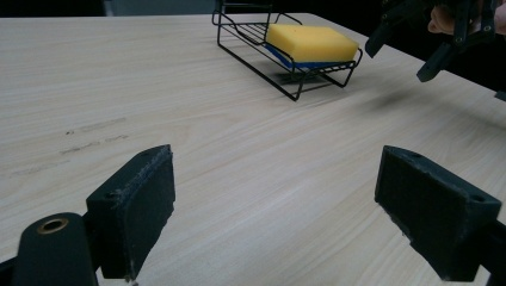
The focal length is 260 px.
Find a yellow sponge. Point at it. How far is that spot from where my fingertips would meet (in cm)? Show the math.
Where the fingertips would meet: at (275, 160), depth ≈ 11.4 cm
Yellow sponge: at (315, 44), depth ≈ 33.3 cm
Forward = object depth - fingertip depth = 33.3 - 11.4 = 21.9 cm
Right of the fingertips ≈ 7.1 cm
Down from the fingertips ≈ -13.5 cm
Straight-line distance = √(forward² + right² + down²) = √(21.9² + 7.1² + (-13.5)²) = 26.7 cm
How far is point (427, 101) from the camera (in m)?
0.409
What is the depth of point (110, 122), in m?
0.250
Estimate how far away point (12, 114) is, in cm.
23.5
